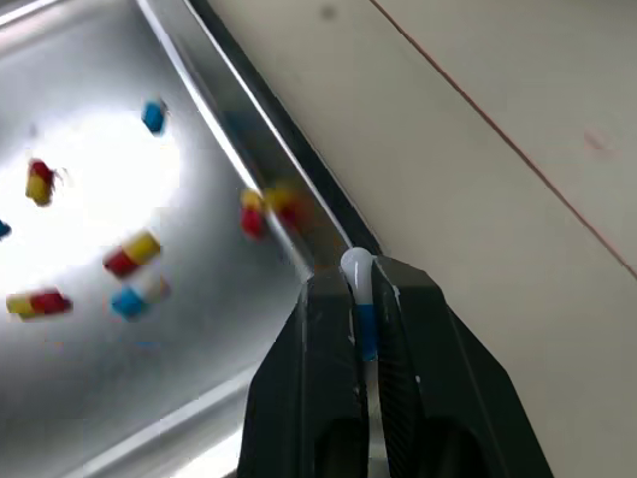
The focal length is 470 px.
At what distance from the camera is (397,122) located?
22.1 centimetres

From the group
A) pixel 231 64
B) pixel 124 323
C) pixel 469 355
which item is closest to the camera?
pixel 469 355

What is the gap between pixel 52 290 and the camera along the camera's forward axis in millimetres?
196

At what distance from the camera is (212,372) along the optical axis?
0.590ft

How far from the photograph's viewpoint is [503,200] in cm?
20.0

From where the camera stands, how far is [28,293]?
0.20m

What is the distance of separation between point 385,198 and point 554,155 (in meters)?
0.08

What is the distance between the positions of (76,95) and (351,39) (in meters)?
0.15

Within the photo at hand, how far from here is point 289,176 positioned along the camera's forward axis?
7.63 inches

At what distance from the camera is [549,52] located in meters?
0.23

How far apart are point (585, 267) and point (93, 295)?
20.2cm

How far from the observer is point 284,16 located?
257 millimetres

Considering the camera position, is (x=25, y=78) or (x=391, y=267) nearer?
(x=391, y=267)

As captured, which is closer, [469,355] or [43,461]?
[469,355]

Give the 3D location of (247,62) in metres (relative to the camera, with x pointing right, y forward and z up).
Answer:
(-0.033, 0.217, 0.082)

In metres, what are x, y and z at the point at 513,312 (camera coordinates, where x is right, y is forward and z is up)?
(0.074, 0.179, -0.028)

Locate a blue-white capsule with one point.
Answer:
(360, 296)

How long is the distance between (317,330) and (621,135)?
0.665 feet
